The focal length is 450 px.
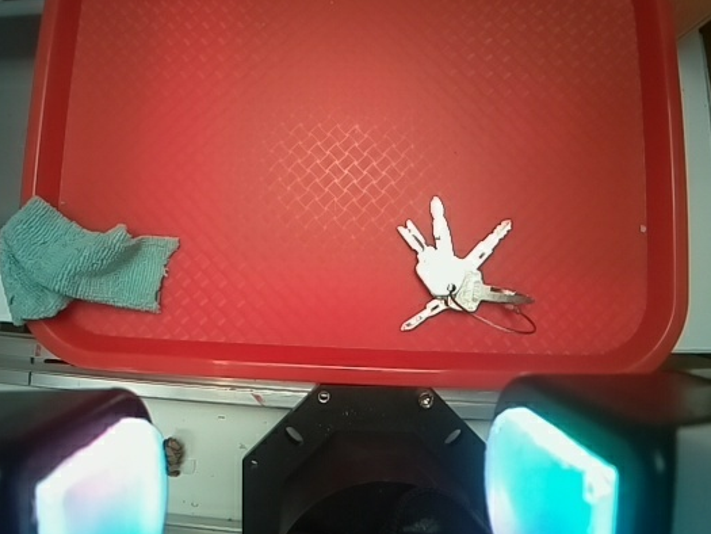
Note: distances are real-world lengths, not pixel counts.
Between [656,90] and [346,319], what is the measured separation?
0.253 meters

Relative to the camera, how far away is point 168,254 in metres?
0.269

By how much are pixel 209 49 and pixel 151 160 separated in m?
0.082

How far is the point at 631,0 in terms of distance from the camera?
0.991 ft

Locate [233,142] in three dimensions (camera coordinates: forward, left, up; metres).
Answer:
(0.275, 0.077, 0.079)

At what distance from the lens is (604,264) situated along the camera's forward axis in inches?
11.58

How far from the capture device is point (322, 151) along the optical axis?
0.921 ft

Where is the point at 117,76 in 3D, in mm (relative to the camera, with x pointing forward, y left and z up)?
(269, 154, 124)

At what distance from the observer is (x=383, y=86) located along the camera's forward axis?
0.935ft

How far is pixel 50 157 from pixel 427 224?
9.59 inches

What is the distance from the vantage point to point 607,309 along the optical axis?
0.965 ft

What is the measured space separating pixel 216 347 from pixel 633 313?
267 mm

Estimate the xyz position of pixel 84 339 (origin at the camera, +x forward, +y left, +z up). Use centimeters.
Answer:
(26.2, 16.9, -4.6)

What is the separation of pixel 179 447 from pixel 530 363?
225mm

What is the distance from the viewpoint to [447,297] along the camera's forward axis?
0.284m

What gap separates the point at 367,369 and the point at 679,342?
21.1 centimetres

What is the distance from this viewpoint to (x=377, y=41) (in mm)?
286

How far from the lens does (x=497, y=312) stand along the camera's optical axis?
0.289 metres
